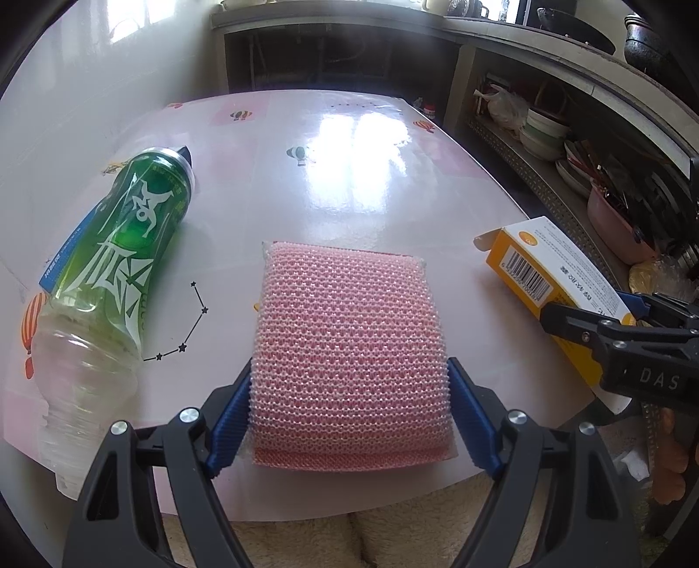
Which is the closer of the two, the point at <244, 200> or the point at <408, 386>? point at <408, 386>
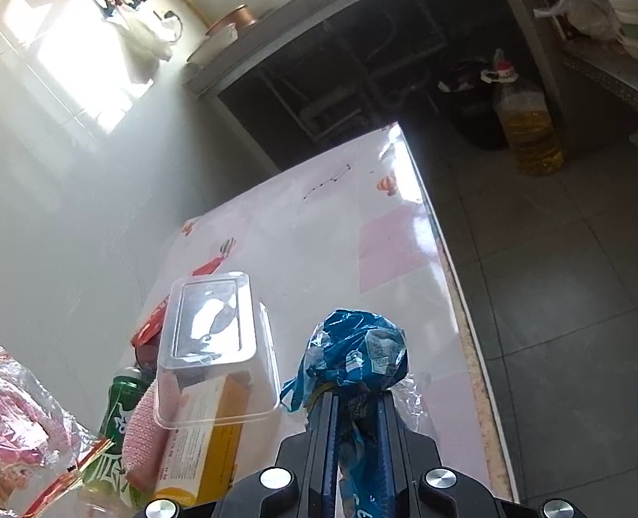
Which is the closer of the two, the point at <461, 507> or the point at <122, 356>? point at <461, 507>
